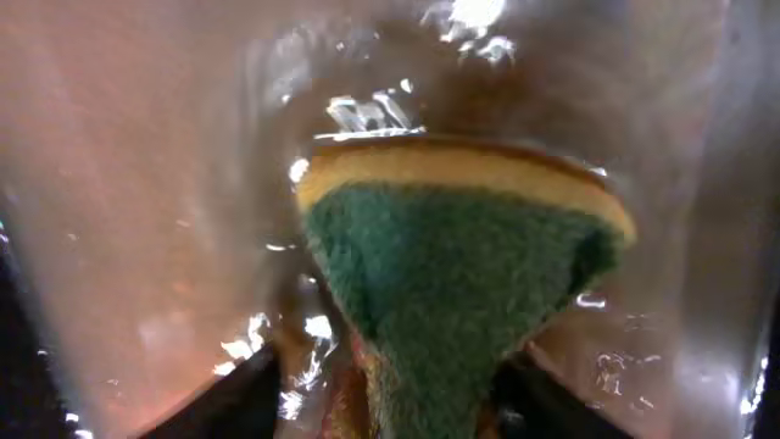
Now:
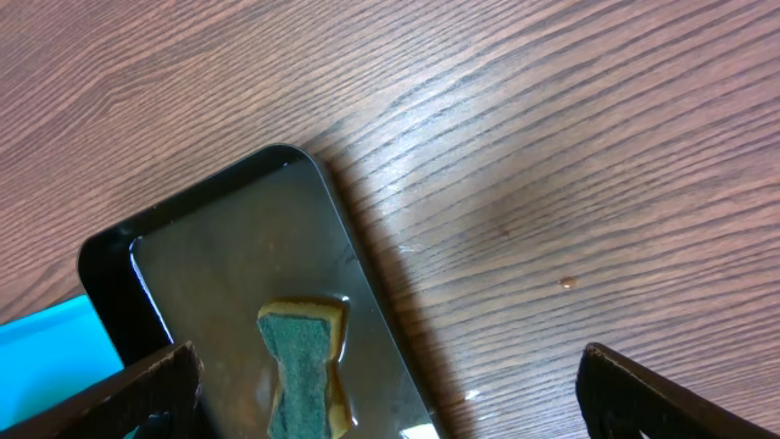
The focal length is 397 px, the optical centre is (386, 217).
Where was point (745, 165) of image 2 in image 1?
out of view
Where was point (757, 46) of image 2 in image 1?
out of view
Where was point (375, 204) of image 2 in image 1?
out of view
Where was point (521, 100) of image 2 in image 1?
out of view
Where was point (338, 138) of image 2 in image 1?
out of view
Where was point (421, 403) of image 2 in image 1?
out of view
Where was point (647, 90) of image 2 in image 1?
out of view
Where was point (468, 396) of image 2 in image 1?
out of view
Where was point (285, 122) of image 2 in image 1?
out of view
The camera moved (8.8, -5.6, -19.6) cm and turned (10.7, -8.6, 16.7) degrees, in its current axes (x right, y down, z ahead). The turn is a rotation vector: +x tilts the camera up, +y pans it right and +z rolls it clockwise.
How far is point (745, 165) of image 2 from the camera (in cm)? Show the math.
Same point in image 1: out of view, so can't triangulate
Estimated depth ≈ 21.2 cm
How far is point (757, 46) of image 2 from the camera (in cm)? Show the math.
Same point in image 1: out of view, so can't triangulate
Estimated depth ≈ 20.3 cm
